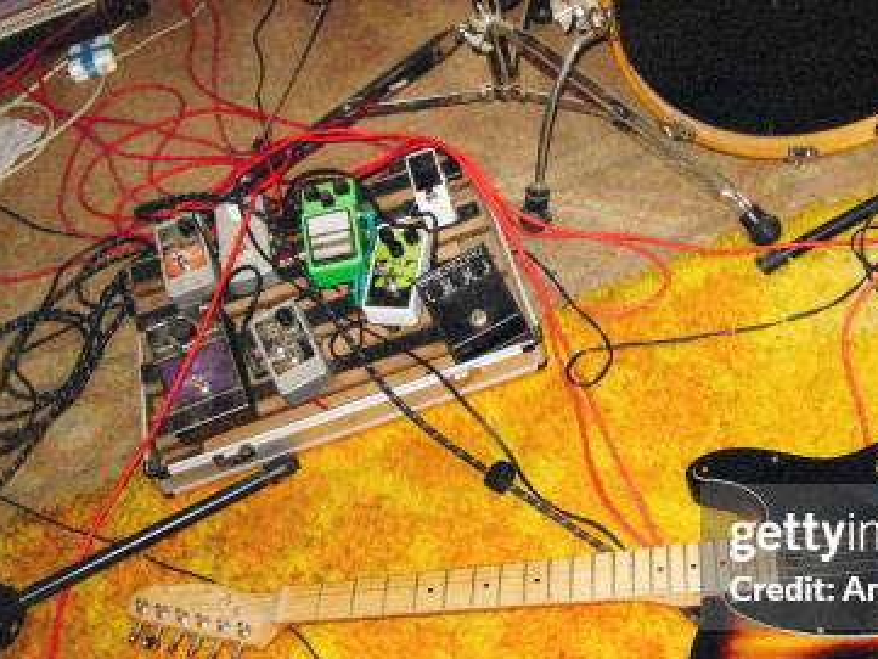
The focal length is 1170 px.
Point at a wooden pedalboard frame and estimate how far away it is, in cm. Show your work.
Pixel: (344, 385)
Edge pixels: (149, 453), (524, 288)
Apparent size = √((524 - 149)² + (453 - 288)²) = 410 px
True size ≈ 45.2 cm
Depth = focal length × true size / apparent size = 1170 × 45.2 / 410 = 129.0 cm
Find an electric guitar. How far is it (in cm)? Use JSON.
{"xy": [837, 577], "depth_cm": 105.7}
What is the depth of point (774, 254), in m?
1.360
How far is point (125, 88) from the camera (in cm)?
171.1
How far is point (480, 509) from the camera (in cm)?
129.0
